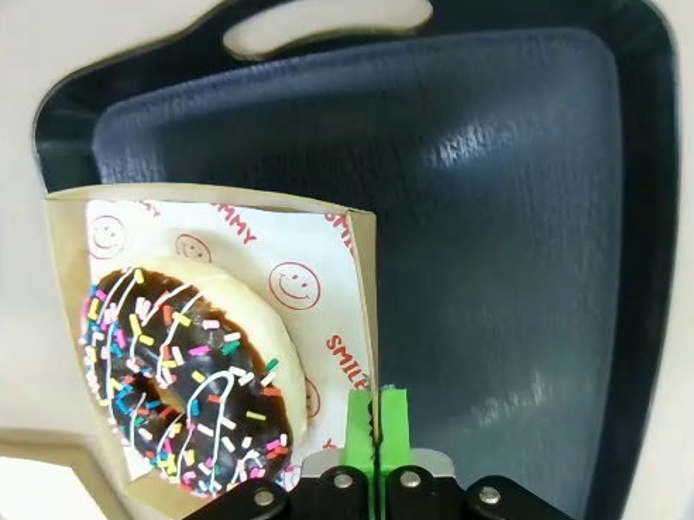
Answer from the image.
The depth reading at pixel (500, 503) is 89 mm.
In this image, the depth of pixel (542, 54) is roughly 196 mm.
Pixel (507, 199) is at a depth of 222 mm.
